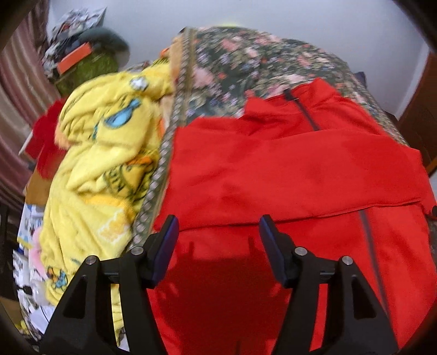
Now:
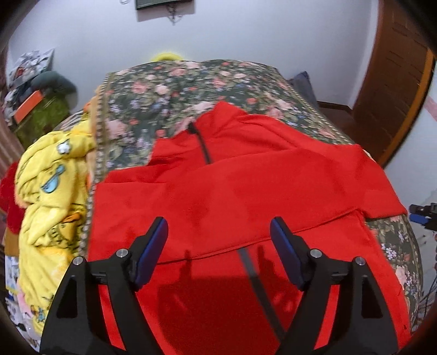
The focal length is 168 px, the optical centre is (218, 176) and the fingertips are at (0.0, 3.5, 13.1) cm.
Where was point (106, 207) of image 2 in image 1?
[190, 154]
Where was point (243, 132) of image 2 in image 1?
[344, 110]
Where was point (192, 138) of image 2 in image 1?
[290, 104]
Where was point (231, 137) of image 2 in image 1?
[331, 111]
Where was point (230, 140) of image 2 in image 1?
[330, 114]
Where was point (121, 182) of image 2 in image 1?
[212, 130]
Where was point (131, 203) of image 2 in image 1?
[225, 154]
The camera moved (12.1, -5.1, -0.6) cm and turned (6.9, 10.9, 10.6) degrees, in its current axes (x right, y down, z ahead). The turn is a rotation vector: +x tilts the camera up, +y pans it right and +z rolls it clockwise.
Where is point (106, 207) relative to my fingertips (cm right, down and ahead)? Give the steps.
In image 1: (190, 154)
Lens distortion: too large to triangulate
Depth by eye ≈ 27.5 cm
Right of the camera ≈ -22.4 cm
Down from the camera ≈ 6.2 cm
From the fingertips = (right, down, depth) − fingertips = (-22.4, 6.2, 27.5) − (0.0, 3.5, 13.1) = (-22.4, 2.7, 14.4) cm
Between the fingers? no
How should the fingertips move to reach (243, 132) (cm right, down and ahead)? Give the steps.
In image 1: (344, 110)
Lens distortion: too large to triangulate
Depth by eye ≈ 30.3 cm
Right of the camera ≈ 4.5 cm
Down from the camera ≈ -8.2 cm
From the fingertips = (right, down, depth) − fingertips = (4.5, -8.2, 30.3) − (0.0, 3.5, 13.1) = (4.5, -11.7, 17.2) cm
Between the fingers? no
